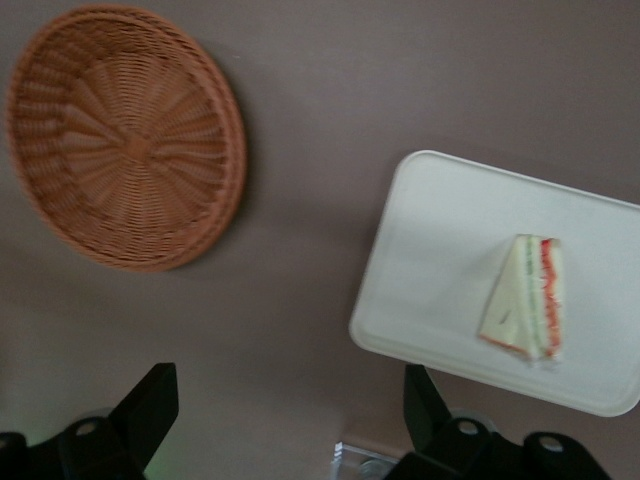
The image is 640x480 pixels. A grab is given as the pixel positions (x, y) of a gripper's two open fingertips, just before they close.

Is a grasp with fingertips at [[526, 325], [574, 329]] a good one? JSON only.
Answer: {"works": true}

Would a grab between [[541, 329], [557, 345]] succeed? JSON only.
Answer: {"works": false, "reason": "too_narrow"}

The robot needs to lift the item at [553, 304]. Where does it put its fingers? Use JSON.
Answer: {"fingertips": [[534, 328], [566, 328]]}

